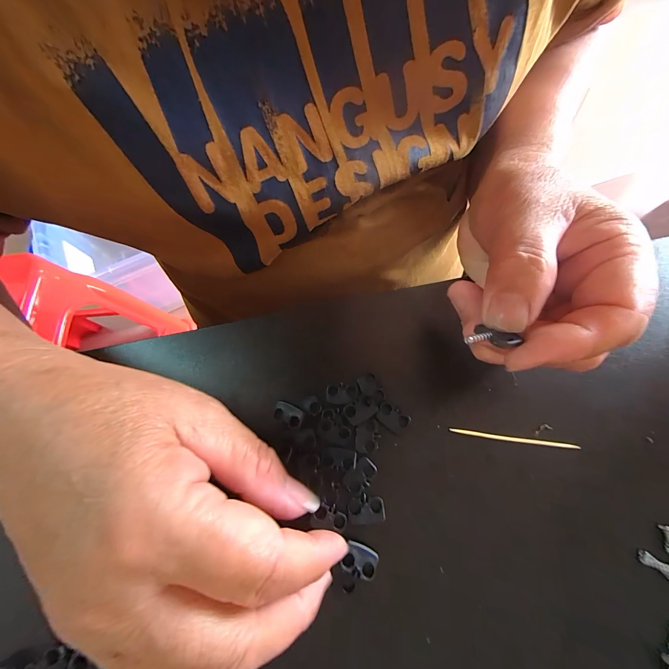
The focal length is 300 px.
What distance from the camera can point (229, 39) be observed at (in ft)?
0.437

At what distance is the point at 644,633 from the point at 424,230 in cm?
23.7

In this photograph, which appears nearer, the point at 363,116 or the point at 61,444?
the point at 61,444

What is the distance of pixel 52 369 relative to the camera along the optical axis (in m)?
0.105

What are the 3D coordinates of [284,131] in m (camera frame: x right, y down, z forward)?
(-0.025, -0.102, 0.151)

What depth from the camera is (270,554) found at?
89mm

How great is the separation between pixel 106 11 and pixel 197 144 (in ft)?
0.163

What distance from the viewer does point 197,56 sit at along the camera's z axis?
13.1 cm

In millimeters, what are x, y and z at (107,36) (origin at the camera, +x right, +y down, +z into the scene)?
(-90, -118, 119)

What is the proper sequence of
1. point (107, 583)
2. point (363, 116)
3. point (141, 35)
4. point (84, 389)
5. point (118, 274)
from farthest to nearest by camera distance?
point (118, 274) > point (363, 116) > point (141, 35) > point (84, 389) > point (107, 583)

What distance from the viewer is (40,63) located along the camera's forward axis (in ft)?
0.379

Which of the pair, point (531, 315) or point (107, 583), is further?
point (531, 315)

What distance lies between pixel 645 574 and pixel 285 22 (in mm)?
297

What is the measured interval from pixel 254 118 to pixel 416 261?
142mm

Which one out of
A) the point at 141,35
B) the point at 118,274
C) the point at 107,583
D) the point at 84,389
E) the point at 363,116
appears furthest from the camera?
the point at 118,274

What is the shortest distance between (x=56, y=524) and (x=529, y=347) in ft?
0.506

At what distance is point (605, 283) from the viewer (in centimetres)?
11.1

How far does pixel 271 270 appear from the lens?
8.40 inches

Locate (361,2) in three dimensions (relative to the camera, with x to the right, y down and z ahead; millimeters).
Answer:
(12, -151, 137)

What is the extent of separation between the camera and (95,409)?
0.310ft

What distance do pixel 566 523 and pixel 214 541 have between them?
168 mm

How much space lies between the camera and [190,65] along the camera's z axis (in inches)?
5.16
